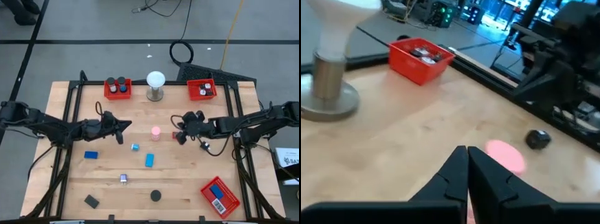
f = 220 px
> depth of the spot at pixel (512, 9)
around 484.7 cm
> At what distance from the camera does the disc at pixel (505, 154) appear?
around 22.6 cm
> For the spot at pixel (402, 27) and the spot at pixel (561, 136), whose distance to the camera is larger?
the spot at pixel (402, 27)
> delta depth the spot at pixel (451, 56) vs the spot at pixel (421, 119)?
around 17.6 cm
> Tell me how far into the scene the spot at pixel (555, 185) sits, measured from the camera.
around 38.6 cm
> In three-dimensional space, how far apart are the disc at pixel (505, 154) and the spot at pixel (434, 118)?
around 20.7 cm
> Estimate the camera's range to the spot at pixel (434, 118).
around 41.2 cm
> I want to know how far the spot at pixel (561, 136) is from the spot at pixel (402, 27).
around 389.0 cm
